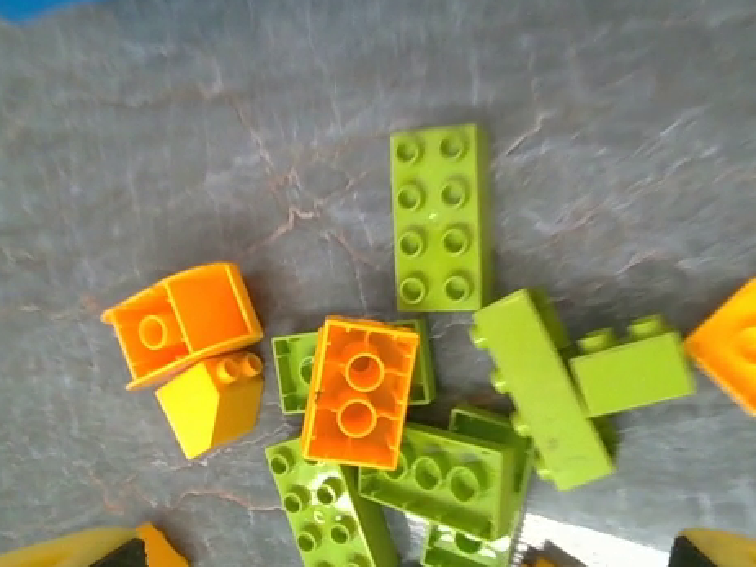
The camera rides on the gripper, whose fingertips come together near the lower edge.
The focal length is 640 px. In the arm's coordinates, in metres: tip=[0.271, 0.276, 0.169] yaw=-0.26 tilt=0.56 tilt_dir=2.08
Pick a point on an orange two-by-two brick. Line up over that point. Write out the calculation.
Orange two-by-two brick: pixel (360, 392)
Where the gripper would land: (555, 407)
Gap right in the image ≈ -0.064 m
Gap up in the image ≈ 0.002 m
Image right, in the arm's axes = (cos(yaw), sin(yaw)) = (cos(-0.26), sin(-0.26)) = (0.966, -0.257)
Image up, in the arm's axes = (-sin(yaw), cos(yaw)) = (0.257, 0.966)
Move = gap right × image right + gap up × image up = -0.064 × (0.966, -0.257) + 0.002 × (0.257, 0.966) = (-0.061, 0.018) m
Target = tip + move = (0.271, 0.276) + (-0.061, 0.018) = (0.210, 0.294) m
Distance to move = √((-0.061)² + 0.018²) = 0.064 m
Already lined up (within 0.02 m)? 0.064 ≥ 0.02, so no
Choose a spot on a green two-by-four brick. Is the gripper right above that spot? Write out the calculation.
Green two-by-four brick: pixel (441, 216)
Where the gripper would land: (555, 407)
Gap right in the image ≈ -0.041 m
Gap up in the image ≈ 0.061 m
Image right, in the arm's axes = (cos(yaw), sin(yaw)) = (cos(-0.26), sin(-0.26)) = (0.966, -0.257)
Image up, in the arm's axes = (-sin(yaw), cos(yaw)) = (0.257, 0.966)
Move = gap right × image right + gap up × image up = -0.041 × (0.966, -0.257) + 0.061 × (0.257, 0.966) = (-0.024, 0.069) m
Target = tip + move = (0.271, 0.276) + (-0.024, 0.069) = (0.247, 0.345) m
Distance to move = √((-0.024)² + 0.069²) = 0.073 m
Lined up (within 0.02 m)? 0.073 ≥ 0.02, so no
